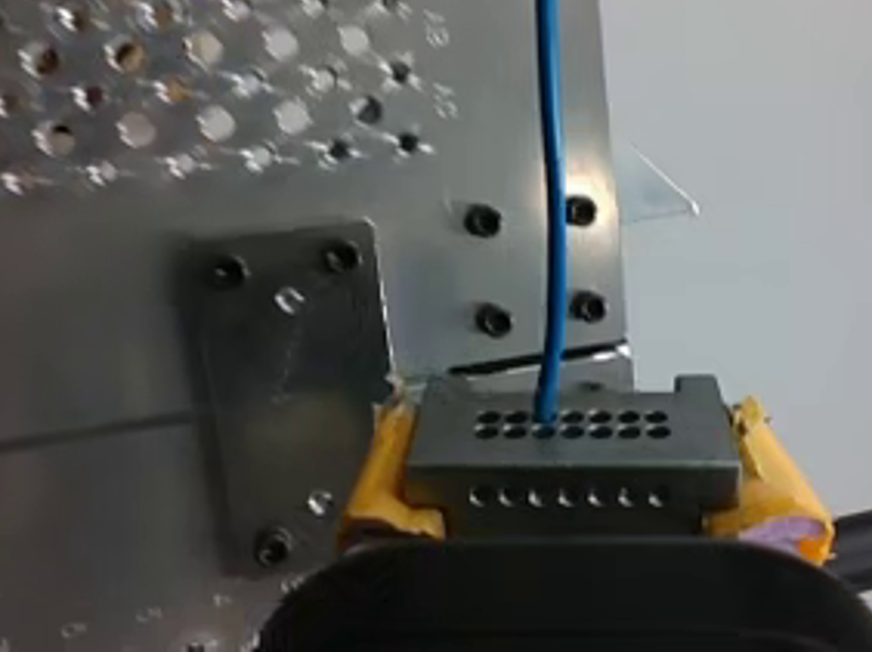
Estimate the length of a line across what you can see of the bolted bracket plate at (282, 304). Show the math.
Actual span ~ 5.1 cm
Opposite edges: (203, 411), (387, 385)
Apparent span = sqrt((387 - 203)**2 + (411 - 385)**2) = 186 px
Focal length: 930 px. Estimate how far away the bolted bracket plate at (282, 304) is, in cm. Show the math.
Depth = focal length * actual span / apparent span = 930 * 5.1 / 186 = 25.5 cm
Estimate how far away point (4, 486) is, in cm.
25.0
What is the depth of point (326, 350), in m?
0.263
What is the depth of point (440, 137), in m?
0.270
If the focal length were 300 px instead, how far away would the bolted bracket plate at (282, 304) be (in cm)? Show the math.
Depth = focal length * actual span / apparent span = 300 * 5.1 / 186 = 8.2 cm
